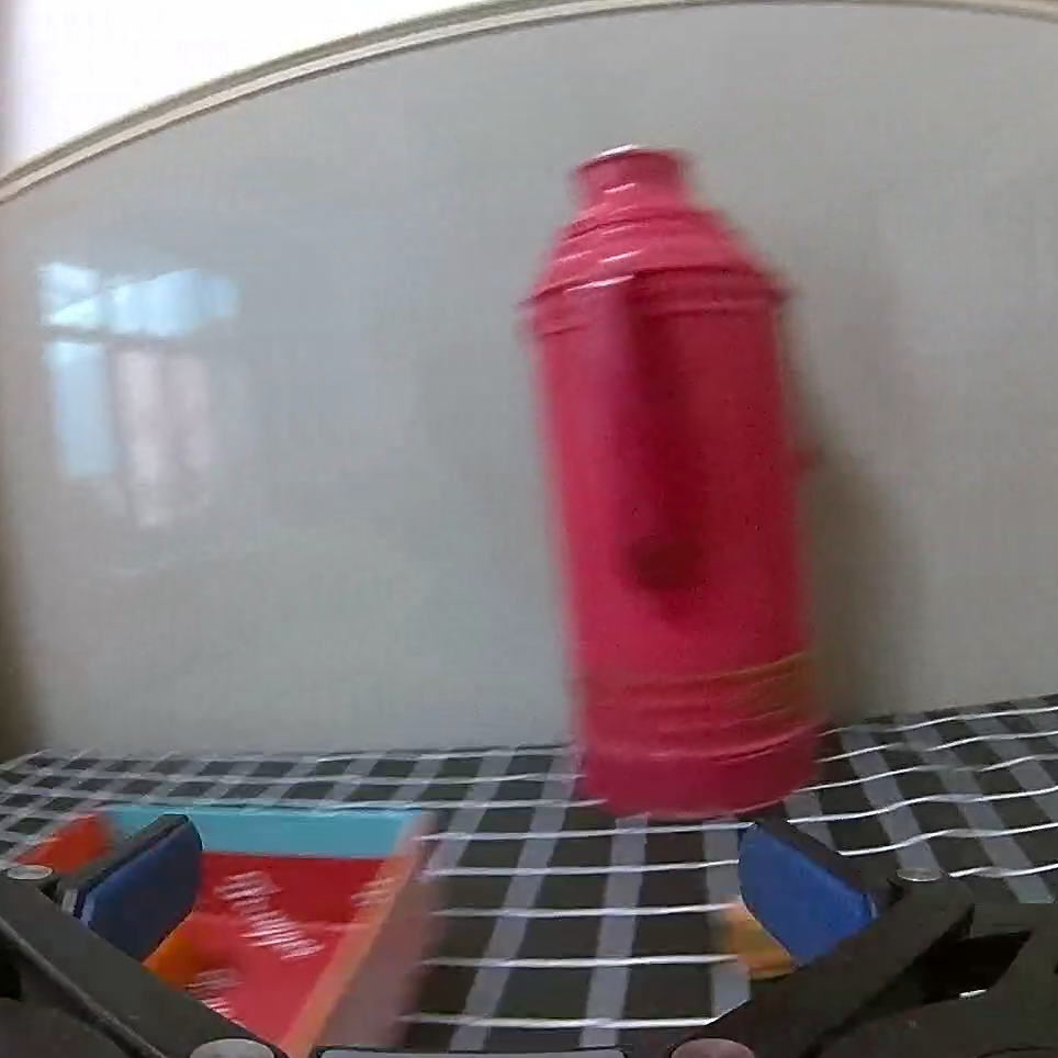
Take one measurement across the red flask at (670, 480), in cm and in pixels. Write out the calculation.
True size ~ 12.7 cm
Endpoints: (555, 490), (796, 470)
Apparent size = sqrt((796 - 555)**2 + (490 - 470)**2) = 242 px
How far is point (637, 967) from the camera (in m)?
0.296
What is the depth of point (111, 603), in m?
0.644
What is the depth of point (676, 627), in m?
0.398
